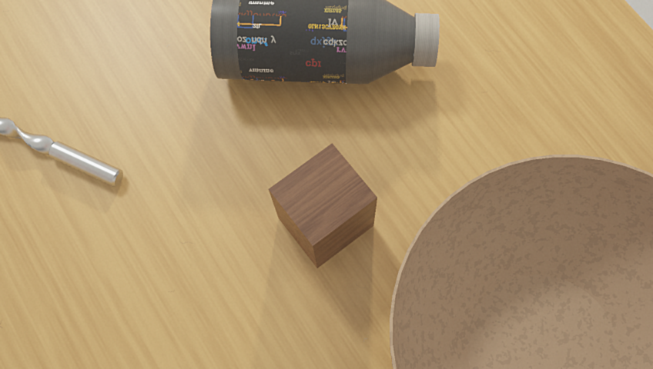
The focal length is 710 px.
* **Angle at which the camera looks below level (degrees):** 71
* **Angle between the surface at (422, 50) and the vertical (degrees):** 38
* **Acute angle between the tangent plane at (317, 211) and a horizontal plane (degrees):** 0
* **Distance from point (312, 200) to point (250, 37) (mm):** 101
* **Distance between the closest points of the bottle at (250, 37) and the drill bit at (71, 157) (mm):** 77
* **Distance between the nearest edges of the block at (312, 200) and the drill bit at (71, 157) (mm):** 94
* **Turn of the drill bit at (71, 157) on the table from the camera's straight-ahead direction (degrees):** 60
